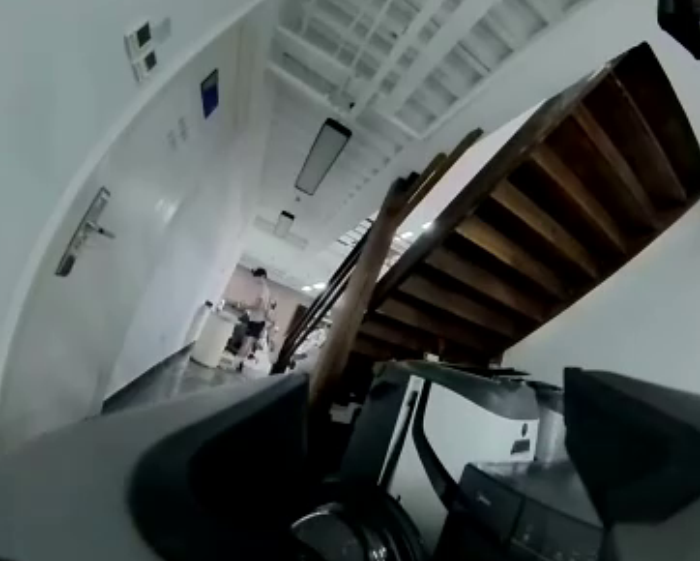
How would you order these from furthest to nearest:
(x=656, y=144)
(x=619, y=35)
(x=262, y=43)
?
(x=262, y=43) → (x=656, y=144) → (x=619, y=35)

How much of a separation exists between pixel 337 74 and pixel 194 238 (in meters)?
1.704

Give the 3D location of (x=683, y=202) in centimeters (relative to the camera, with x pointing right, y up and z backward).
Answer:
(200.2, 41.5, -98.3)

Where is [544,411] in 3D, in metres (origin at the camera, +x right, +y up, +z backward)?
(0.930, -0.711, -1.222)

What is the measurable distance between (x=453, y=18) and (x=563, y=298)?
1884 millimetres

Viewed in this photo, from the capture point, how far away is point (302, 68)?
5.666 ft

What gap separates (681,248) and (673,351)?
2.178ft

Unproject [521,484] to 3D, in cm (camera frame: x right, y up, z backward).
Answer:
(33.7, -47.0, -51.3)

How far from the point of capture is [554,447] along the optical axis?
112.3cm

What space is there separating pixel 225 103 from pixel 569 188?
1901 millimetres

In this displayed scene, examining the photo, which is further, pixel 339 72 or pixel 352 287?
pixel 352 287

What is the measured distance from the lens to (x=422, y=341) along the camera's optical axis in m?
2.296

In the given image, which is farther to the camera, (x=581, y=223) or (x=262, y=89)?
(x=262, y=89)

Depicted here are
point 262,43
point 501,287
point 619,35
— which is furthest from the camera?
point 501,287

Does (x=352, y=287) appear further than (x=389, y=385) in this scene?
Yes

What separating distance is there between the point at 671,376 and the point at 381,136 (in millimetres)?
2574

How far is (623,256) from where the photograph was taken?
4.430 ft

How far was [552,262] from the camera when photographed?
159.0cm

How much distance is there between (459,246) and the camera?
5.409 feet

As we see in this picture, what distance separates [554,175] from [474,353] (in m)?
1.615

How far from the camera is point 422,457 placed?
916 millimetres

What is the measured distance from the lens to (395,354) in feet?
7.797

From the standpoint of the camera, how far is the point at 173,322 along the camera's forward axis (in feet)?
9.385
